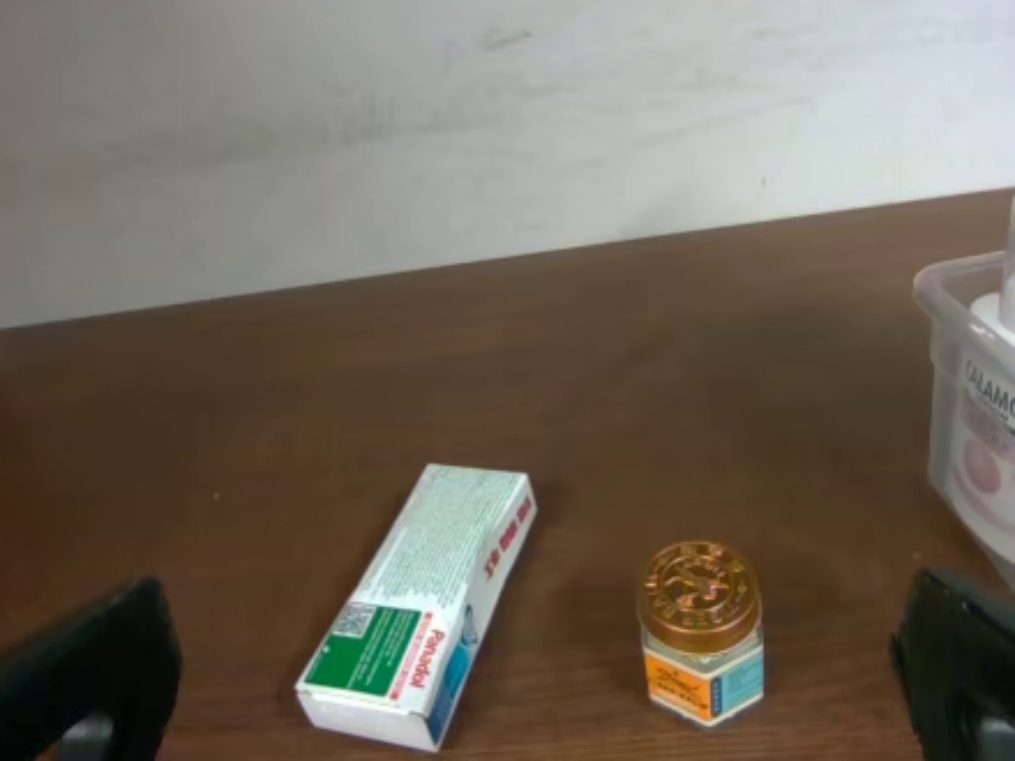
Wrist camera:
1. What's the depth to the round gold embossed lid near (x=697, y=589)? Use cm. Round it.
~24 cm.
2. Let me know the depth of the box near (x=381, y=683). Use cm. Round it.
~26 cm.
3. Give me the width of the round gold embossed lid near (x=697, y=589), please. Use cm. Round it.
~4 cm.
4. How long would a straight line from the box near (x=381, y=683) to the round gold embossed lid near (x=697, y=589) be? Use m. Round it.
~0.11 m.
